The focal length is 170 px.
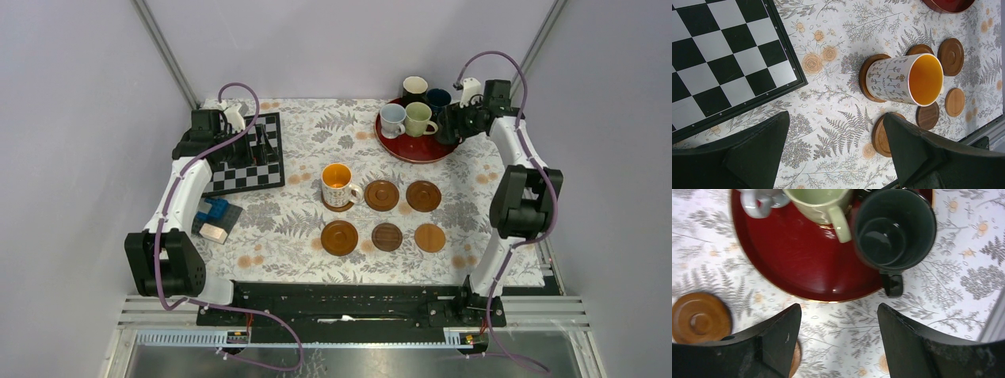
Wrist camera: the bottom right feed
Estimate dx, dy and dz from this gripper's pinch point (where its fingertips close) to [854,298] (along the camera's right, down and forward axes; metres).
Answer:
(0.023, 0.001, 0.104)

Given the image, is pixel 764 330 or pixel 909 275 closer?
pixel 764 330

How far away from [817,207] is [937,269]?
209mm

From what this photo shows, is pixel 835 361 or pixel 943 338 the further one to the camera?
pixel 835 361

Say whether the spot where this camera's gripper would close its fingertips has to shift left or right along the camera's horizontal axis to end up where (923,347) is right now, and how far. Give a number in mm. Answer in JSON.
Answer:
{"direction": "right", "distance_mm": 33}

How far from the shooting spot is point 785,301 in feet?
0.94

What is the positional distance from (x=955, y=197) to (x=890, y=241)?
0.12 meters

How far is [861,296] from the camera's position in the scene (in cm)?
25.3

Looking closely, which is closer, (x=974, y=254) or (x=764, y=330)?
(x=764, y=330)

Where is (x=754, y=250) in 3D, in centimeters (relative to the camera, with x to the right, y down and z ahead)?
(-13.9, -5.6, 27.4)

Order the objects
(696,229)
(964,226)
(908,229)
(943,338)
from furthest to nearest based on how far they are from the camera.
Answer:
(696,229)
(964,226)
(908,229)
(943,338)

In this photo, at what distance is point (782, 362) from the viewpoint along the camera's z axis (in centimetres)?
9.9

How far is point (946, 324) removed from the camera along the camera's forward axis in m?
0.28

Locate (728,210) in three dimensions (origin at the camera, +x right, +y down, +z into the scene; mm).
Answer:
(-188, -124, 281)

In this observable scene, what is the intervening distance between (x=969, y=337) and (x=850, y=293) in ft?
0.70

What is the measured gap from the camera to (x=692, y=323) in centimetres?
29.2

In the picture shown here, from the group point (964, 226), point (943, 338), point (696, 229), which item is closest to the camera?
point (943, 338)

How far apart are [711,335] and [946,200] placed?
1.466ft

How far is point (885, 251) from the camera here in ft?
0.87

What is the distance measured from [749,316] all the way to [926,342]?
29.9 cm

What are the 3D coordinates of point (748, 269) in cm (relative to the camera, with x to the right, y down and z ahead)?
(-15.6, -2.8, 28.7)

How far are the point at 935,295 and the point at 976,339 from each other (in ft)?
0.33

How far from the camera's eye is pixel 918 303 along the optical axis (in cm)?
27.8

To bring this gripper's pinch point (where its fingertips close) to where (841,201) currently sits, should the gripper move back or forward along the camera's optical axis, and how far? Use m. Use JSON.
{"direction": "forward", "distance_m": 0.044}

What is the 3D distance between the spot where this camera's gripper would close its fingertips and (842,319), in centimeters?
14.1

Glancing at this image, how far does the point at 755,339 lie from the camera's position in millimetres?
72

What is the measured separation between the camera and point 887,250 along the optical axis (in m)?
0.27
